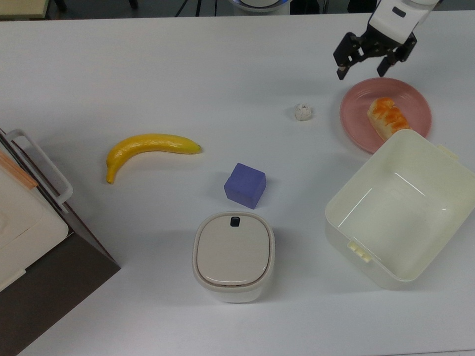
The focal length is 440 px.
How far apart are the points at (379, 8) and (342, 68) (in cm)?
17.4
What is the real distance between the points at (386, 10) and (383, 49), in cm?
13.8
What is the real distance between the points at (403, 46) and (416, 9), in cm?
15.9
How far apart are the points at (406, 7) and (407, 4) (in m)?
0.006
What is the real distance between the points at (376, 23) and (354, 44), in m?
0.09
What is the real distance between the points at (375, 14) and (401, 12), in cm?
4.1
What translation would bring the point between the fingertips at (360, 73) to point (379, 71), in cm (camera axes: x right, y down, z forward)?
4.0, -0.7, 1.5
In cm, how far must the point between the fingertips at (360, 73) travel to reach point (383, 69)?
4.7
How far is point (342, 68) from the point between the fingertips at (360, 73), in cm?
5.9
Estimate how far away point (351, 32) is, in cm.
76.9
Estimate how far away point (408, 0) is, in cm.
67.1
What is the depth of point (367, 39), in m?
0.77
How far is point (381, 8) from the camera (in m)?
0.67
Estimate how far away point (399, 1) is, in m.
0.68
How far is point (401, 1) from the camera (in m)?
0.68
